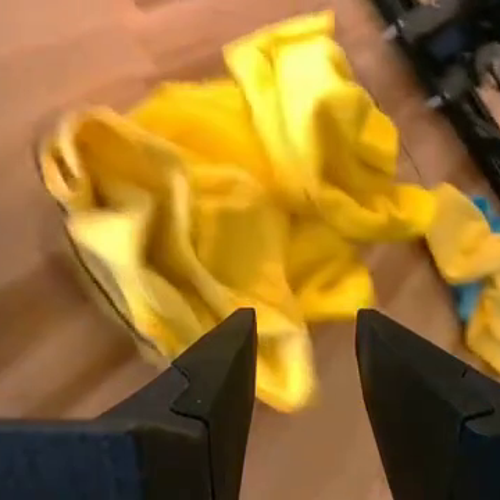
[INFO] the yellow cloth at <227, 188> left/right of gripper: left
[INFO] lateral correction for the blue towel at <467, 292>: right: 20.5 cm
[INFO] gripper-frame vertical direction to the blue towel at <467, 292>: down
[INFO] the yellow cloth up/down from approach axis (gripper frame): up: 0.5 cm
